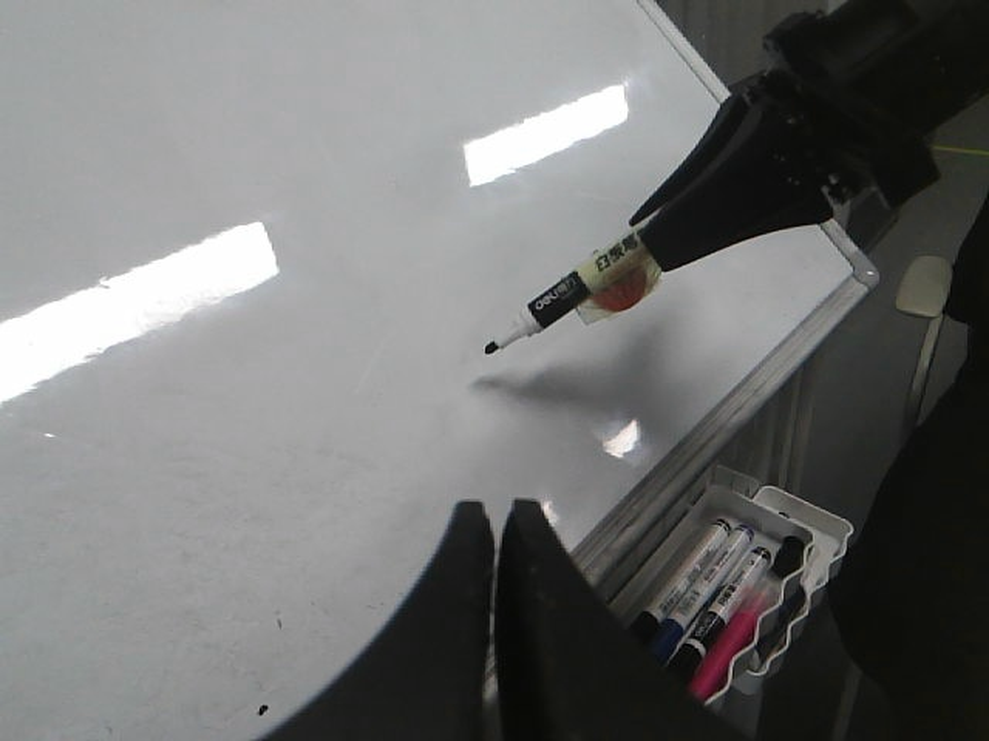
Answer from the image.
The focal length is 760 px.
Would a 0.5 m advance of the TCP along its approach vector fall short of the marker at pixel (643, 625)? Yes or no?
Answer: no
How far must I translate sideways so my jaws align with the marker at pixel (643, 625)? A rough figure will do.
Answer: 0.10 m to the right
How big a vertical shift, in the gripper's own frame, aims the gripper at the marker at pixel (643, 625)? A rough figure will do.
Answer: 0.29 m down
